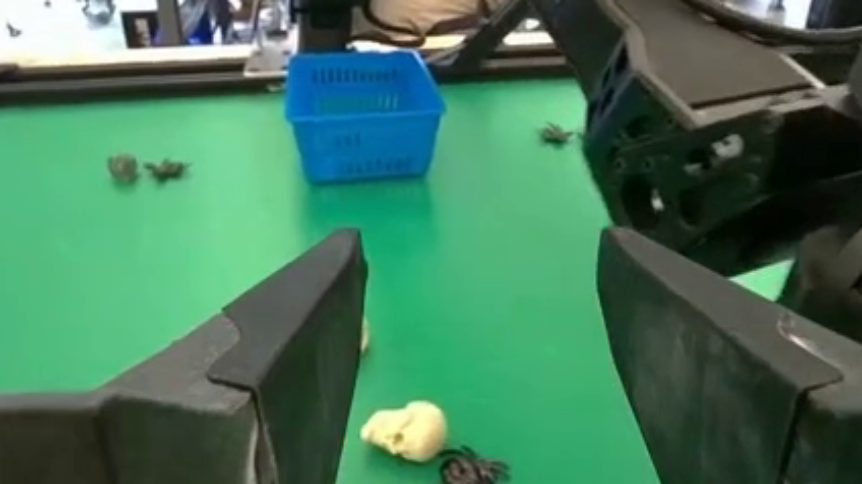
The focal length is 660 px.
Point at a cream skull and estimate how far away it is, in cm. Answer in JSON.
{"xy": [409, 430], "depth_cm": 26.9}
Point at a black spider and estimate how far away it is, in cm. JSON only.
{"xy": [468, 478], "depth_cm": 26.0}
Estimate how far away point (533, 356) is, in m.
0.329
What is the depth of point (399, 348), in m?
0.334
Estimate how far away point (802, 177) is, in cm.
16.8
